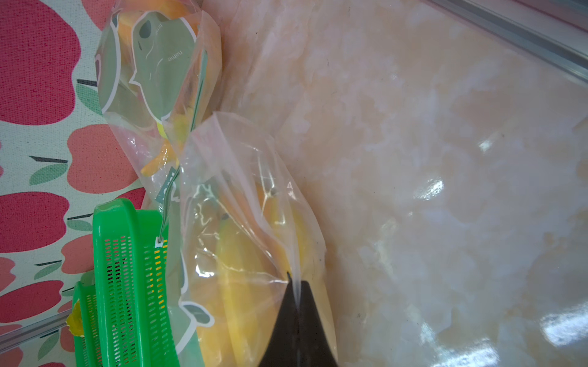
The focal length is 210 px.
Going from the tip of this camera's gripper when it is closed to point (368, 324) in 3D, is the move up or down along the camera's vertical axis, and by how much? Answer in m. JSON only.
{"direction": "down", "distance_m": 0.070}

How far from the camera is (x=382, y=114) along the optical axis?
0.550 feet

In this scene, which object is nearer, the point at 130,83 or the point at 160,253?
the point at 130,83

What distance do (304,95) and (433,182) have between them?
0.137m

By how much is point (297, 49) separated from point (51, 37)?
0.349m

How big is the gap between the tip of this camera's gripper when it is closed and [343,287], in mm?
120

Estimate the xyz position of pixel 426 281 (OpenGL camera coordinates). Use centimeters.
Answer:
(10.0, -7.2, -15.5)

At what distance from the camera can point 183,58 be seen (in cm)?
19.9

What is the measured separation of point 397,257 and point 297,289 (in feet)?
0.378

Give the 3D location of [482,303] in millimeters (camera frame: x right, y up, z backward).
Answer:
(125, -77, -136)

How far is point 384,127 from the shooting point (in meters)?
0.167

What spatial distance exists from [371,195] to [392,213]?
0.81 inches

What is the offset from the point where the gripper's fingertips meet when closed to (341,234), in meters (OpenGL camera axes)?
(0.044, 0.002, -0.099)

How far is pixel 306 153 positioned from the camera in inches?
8.37

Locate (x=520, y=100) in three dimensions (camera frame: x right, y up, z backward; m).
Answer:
(0.134, 0.043, -0.122)

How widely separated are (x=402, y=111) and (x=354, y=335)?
18.9 centimetres

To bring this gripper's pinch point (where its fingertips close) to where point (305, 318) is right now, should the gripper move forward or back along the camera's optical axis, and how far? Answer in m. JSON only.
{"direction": "back", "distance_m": 0.024}

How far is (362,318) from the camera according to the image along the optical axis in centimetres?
18.6

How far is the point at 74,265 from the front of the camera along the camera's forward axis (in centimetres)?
58.8

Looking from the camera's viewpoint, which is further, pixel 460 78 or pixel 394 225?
pixel 394 225

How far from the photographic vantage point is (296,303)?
0.257 ft

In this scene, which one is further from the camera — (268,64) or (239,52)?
(239,52)

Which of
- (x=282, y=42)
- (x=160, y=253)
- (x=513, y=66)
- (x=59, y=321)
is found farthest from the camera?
(x=59, y=321)

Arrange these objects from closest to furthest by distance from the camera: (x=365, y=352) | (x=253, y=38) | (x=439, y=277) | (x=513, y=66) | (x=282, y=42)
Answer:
(x=513, y=66) < (x=439, y=277) < (x=365, y=352) < (x=282, y=42) < (x=253, y=38)

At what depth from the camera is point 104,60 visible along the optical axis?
0.797ft

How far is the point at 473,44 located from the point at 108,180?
0.648 metres

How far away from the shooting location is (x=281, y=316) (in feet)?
0.236
